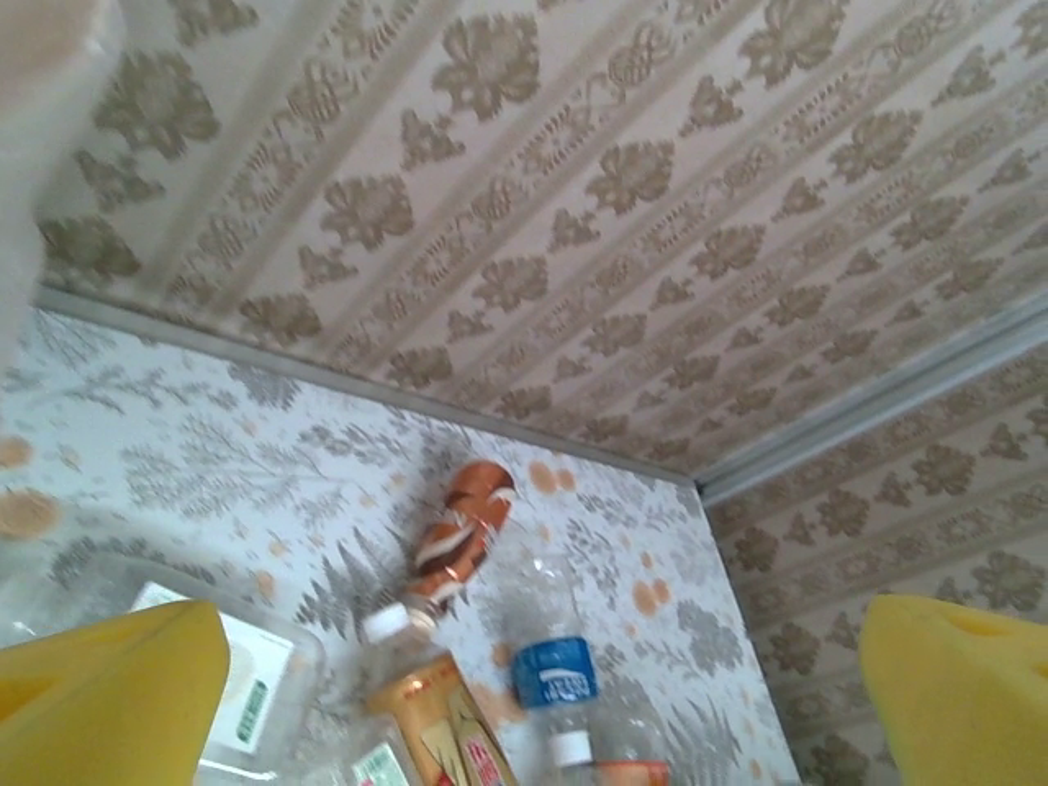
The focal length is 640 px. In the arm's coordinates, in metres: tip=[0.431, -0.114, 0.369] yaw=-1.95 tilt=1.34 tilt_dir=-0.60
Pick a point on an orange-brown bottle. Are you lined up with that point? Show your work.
Orange-brown bottle: pixel (416, 686)
Spot straight below the gripper: below the image
Offset right in the image ≈ 0.160 m
Offset up in the image ≈ 0.114 m
Image right, in the arm's axes = (cos(yaw), sin(yaw)) = (cos(-1.95), sin(-1.95)) = (-0.370, -0.929)
Image up, in the arm's axes = (-sin(yaw), cos(yaw)) = (0.929, -0.370)
Move = offset right × image right + offset up × image up = 0.160 × (-0.370, -0.929) + 0.114 × (0.929, -0.370) = (0.047, -0.191) m
New position = tip + move = (0.431, -0.114) + (0.047, -0.191) = (0.478, -0.305) m
Length of the move = √(0.047² + (-0.191)²) = 0.197 m
Lined up (within 0.02 m)? 0.197 ≥ 0.02, so no
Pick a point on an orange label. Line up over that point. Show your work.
Orange label: pixel (449, 737)
Spot straight below the gripper: below the image
Offset right in the image ≈ 0.188 m
Offset up in the image ≈ 0.091 m
Image right, in the arm's axes = (cos(yaw), sin(yaw)) = (cos(-1.95), sin(-1.95)) = (-0.370, -0.929)
Image up, in the arm's axes = (-sin(yaw), cos(yaw)) = (0.929, -0.370)
Move = offset right × image right + offset up × image up = 0.188 × (-0.370, -0.929) + 0.091 × (0.929, -0.370) = (0.015, -0.208) m
New position = tip + move = (0.431, -0.114) + (0.015, -0.208) = (0.446, -0.322) m
Length of the move = √(0.015² + (-0.208)²) = 0.209 m
Lined up before the move (within 0.02 m)? 0.209 ≥ 0.02, so no
